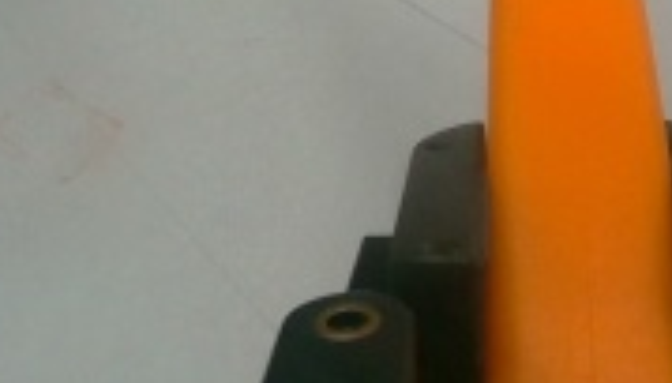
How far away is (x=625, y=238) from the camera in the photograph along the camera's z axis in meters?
0.083

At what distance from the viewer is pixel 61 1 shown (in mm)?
307

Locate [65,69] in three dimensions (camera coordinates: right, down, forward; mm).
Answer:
(-85, -40, 284)

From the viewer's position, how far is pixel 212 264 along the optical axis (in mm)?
219

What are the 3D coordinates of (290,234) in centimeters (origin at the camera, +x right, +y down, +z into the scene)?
(-1.0, 1.1, 21.5)

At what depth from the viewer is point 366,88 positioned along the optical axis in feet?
0.766

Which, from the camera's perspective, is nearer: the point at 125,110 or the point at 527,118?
the point at 527,118

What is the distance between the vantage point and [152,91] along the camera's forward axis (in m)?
0.263

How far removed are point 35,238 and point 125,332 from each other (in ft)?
0.155

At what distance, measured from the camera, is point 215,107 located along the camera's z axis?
9.85 inches

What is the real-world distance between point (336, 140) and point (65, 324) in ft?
0.268

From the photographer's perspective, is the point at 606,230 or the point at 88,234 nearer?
the point at 606,230

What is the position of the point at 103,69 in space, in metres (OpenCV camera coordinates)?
(-0.072, -0.039, 0.277)

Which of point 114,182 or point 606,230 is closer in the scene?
point 606,230

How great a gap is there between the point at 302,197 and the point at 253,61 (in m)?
0.057

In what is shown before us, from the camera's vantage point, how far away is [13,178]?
0.861ft

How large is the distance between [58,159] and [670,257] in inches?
8.39

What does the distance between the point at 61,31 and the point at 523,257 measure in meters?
0.246

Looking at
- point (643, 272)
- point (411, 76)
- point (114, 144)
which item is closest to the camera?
point (643, 272)

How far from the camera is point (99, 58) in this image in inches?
11.07

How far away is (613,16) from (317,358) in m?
0.064

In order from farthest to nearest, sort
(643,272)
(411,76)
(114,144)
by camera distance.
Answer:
(114,144) > (411,76) > (643,272)

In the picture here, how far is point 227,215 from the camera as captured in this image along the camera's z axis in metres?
0.226
